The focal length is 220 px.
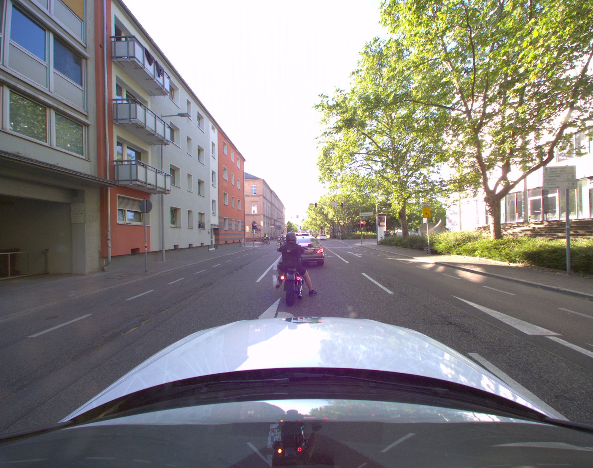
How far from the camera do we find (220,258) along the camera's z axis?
1585cm

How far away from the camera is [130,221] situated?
11.5 meters

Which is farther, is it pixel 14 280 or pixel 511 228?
pixel 511 228

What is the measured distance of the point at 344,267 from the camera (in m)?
9.78

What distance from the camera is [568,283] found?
245 inches

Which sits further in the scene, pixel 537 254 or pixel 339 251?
pixel 339 251

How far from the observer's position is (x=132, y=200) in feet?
37.7

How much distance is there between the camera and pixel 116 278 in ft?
28.0

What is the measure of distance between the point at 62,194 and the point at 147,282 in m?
4.86

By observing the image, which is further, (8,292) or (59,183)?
(59,183)

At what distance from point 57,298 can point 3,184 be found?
170 inches

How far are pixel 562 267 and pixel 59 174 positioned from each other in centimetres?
1715

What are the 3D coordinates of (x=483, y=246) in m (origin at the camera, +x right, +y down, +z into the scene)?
(8.92, 0.66, 10.85)

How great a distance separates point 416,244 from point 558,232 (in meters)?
7.98

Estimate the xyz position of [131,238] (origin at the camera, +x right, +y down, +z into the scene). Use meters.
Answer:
(-8.35, 0.30, 10.96)

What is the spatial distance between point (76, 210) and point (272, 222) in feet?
171

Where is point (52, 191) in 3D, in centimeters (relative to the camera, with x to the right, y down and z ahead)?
(-920, -150, 820)

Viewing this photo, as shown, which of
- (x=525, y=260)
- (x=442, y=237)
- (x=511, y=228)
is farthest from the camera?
(x=511, y=228)

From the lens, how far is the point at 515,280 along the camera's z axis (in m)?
7.09

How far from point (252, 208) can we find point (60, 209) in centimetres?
4029

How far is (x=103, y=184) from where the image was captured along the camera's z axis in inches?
342

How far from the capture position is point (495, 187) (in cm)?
1083

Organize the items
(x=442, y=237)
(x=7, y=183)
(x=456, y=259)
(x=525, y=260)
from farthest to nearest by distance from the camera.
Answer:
(x=442, y=237) → (x=456, y=259) → (x=525, y=260) → (x=7, y=183)
